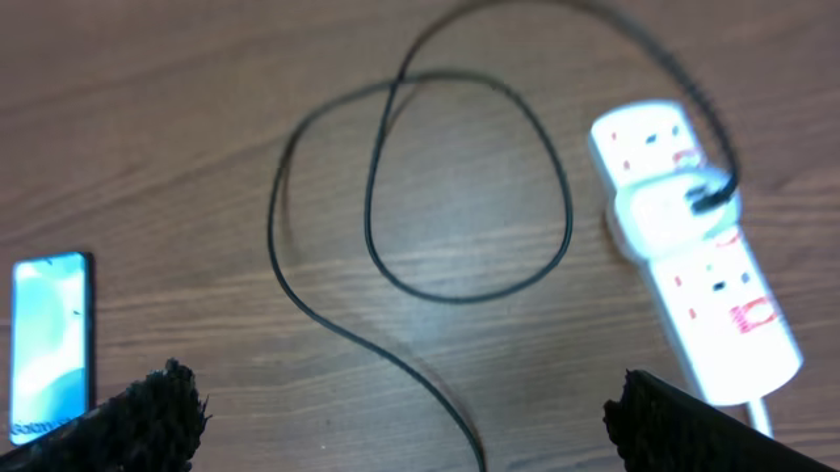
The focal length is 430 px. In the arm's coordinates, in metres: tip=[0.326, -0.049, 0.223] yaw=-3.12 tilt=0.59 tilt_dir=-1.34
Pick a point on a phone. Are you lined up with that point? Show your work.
Phone: pixel (50, 395)
Where the gripper would land: (458, 325)
Error right in the image ≈ -0.343 m
Error up in the image ≈ -0.066 m
Image right, in the arm's axes = (cos(yaw), sin(yaw)) = (cos(-3.12), sin(-3.12)) = (-1.000, -0.022)
Image up, in the arm's axes = (-sin(yaw), cos(yaw)) = (0.022, -1.000)
Move = error right * image right + error up * image up = -0.343 * (-1.000, -0.022) + (-0.066) * (0.022, -1.000) = (0.342, 0.074) m
Goal = tip + move = (0.326, -0.049) + (0.342, 0.074) = (0.668, 0.025) m
Length of the move = sqrt(0.342^2 + 0.074^2) = 0.350 m
Lined up (within 0.02 m)? 0.350 >= 0.02, so no
